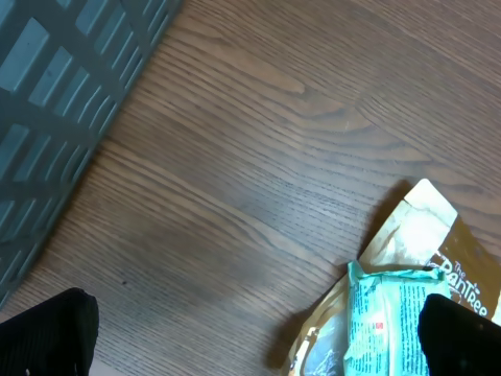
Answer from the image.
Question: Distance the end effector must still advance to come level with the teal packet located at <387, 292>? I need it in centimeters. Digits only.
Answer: 12.0

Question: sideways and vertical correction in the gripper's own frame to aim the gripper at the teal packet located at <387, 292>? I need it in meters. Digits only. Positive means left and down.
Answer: -0.098, 0.107

